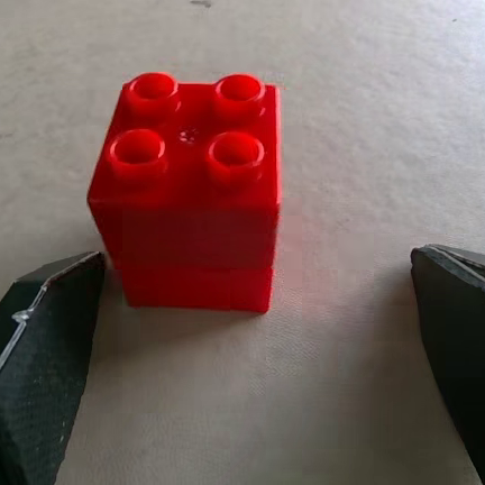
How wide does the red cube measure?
1.2 inches
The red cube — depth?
2.9 inches
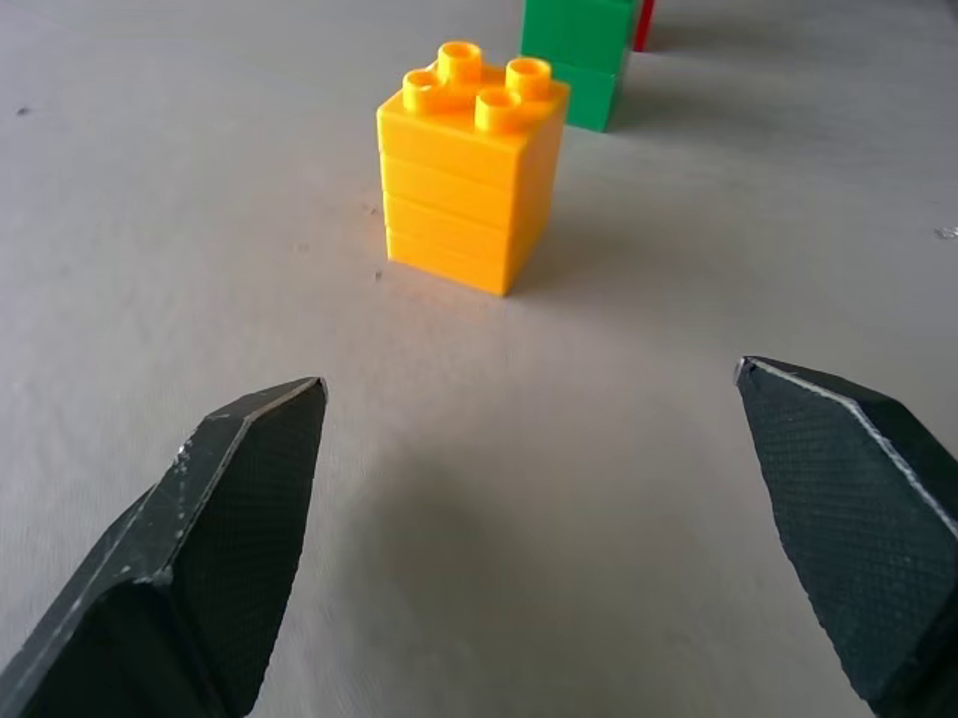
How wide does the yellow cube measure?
1.6 inches
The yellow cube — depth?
4.9 inches
